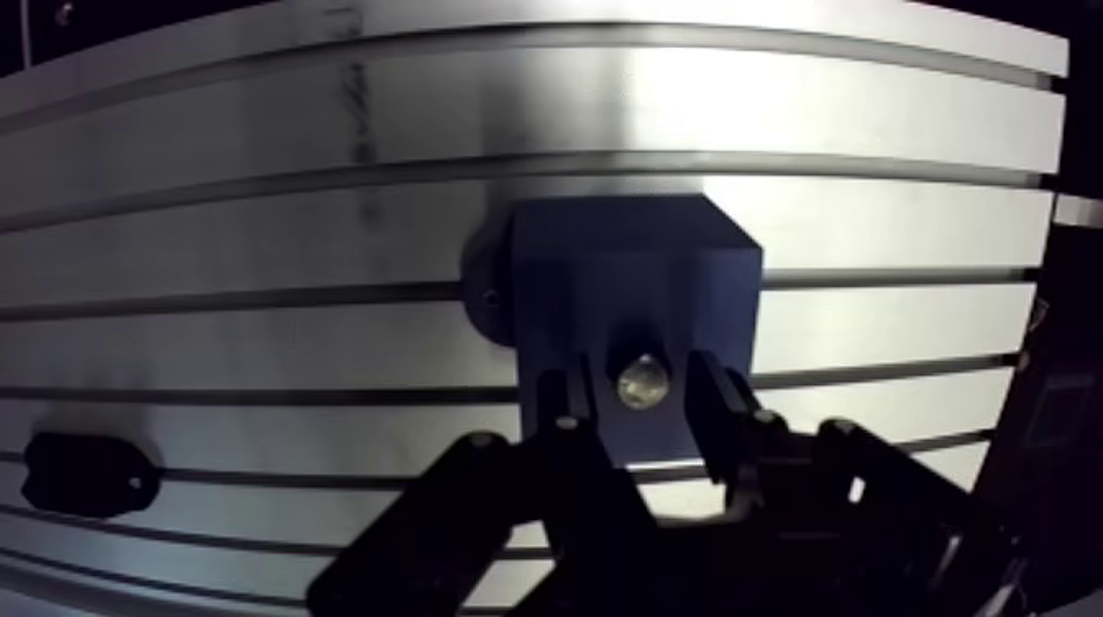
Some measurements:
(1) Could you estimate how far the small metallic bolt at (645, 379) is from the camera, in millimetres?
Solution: ~182 millimetres
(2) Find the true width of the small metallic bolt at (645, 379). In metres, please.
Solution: ~0.016 metres
